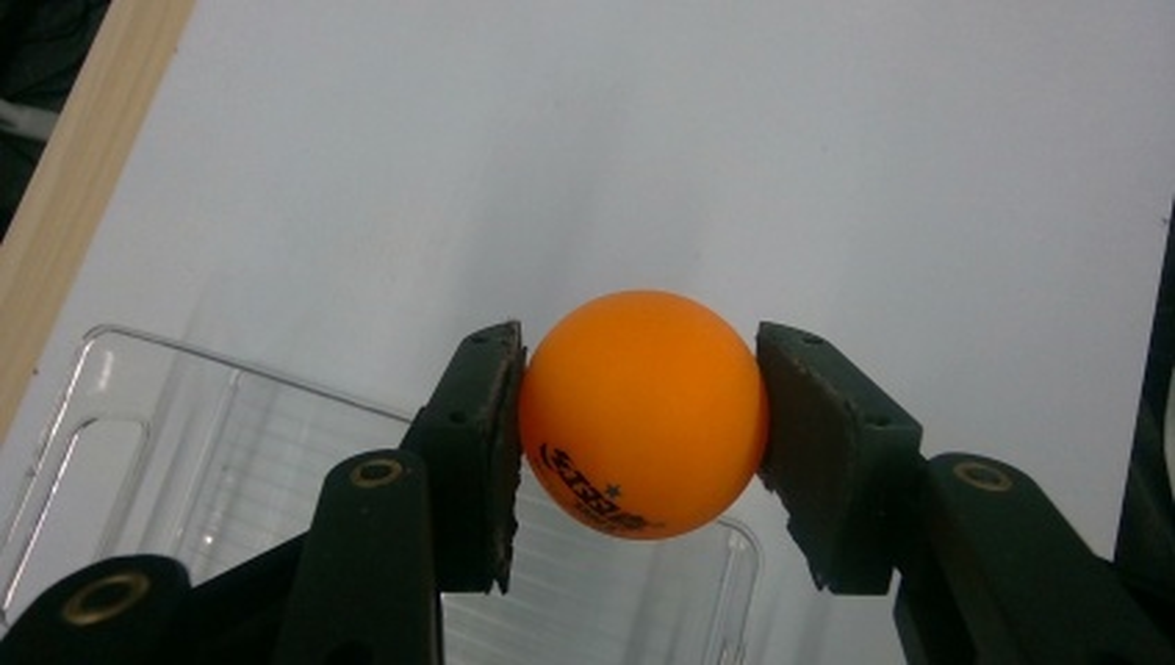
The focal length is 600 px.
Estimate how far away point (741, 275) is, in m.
0.263
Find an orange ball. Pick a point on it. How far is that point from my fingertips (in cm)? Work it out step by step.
Where the fingertips would meet: at (638, 372), depth ≈ 11.4 cm
Orange ball: at (641, 400), depth ≈ 7.3 cm
Ahead = object depth - fingertip depth = 7.3 - 11.4 = -4.1 cm
Right of the fingertips ≈ -0.3 cm
Down from the fingertips ≈ 0.1 cm
Total distance = √(ahead² + right² + down²) = √((-4.1)² + (-0.3)² + 0.1²) = 4.1 cm
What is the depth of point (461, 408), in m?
0.072
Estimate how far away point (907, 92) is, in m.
0.262
